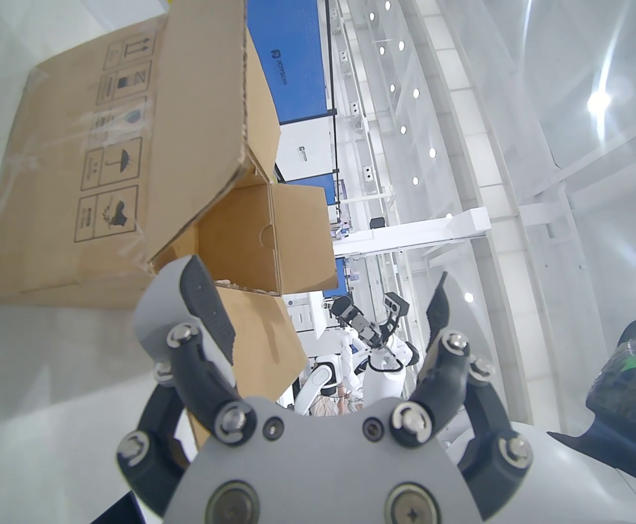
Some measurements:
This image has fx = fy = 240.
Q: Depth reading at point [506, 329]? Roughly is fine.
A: 16 feet
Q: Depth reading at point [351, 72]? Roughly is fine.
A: 20 feet
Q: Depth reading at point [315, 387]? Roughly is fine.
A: 6 feet
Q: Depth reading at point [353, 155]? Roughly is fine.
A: 21 feet
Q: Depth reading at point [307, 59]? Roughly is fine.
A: 7 feet
